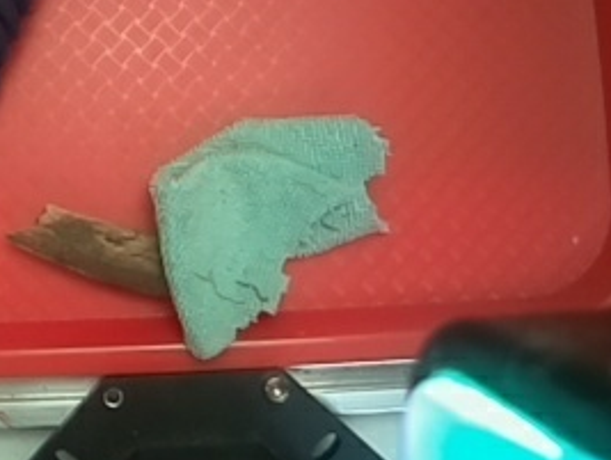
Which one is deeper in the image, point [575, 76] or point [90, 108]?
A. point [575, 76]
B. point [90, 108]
A
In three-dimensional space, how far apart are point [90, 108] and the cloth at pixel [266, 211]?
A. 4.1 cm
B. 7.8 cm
B
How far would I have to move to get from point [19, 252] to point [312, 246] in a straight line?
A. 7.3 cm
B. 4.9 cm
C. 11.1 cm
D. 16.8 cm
C
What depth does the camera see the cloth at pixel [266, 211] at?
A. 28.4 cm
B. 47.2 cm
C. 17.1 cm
A
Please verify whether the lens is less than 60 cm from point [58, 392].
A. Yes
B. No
A
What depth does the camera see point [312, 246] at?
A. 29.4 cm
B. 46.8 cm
A
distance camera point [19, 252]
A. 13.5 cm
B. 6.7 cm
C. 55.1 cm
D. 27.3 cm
D
